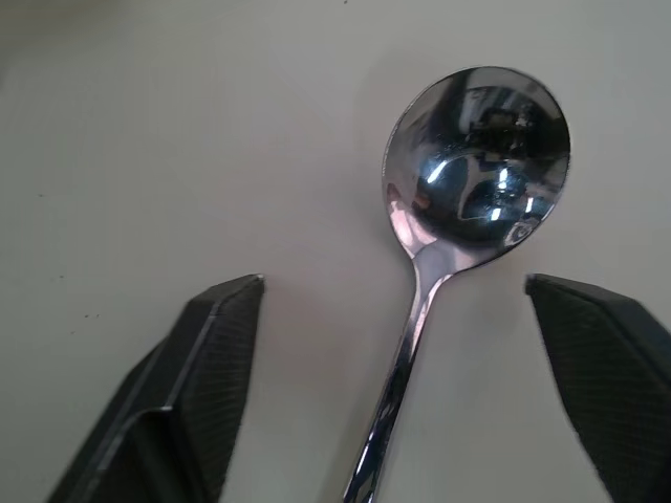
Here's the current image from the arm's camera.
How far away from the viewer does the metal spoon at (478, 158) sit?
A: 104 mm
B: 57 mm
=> A
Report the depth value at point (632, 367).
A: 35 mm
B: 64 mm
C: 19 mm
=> B
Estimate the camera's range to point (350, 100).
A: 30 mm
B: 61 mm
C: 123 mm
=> C
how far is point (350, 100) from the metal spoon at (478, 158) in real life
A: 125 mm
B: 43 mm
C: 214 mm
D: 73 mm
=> B
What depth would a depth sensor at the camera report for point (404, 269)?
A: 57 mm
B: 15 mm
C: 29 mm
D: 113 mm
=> D
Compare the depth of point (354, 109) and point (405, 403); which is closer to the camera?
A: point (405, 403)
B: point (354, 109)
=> A
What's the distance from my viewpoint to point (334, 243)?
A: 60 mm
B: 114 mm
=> B
